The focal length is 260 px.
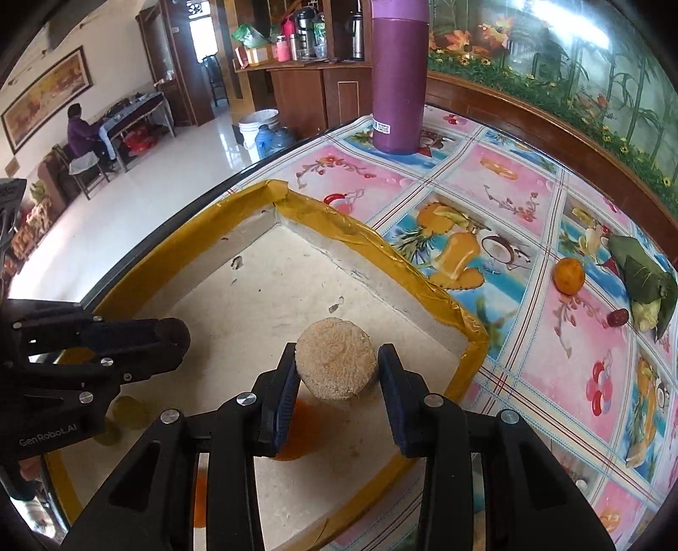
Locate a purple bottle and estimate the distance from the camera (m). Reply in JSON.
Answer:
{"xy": [398, 76], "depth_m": 0.210}

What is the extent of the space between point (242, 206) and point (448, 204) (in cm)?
18.5

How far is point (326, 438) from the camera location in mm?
123

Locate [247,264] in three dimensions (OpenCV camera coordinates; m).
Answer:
(-0.068, -0.014, 0.190)

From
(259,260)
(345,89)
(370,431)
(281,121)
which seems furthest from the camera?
(281,121)

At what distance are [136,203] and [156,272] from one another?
2.359 m

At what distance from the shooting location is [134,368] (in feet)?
0.319

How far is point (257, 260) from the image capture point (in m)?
0.192

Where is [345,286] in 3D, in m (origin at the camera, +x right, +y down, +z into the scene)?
(0.005, 0.003, 0.174)

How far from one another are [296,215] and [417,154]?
0.666 feet

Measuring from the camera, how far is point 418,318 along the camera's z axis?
0.149 meters

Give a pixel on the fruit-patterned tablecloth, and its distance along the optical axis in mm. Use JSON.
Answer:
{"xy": [487, 187], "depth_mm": 245}

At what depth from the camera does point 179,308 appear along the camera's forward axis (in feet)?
0.570

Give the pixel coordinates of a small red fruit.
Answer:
[618, 317]

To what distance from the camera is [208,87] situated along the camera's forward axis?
2433 mm

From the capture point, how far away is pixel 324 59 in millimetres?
989

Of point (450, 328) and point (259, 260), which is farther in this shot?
point (259, 260)

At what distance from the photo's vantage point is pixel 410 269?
137mm

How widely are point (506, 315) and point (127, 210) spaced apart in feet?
8.434

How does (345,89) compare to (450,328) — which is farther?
(345,89)
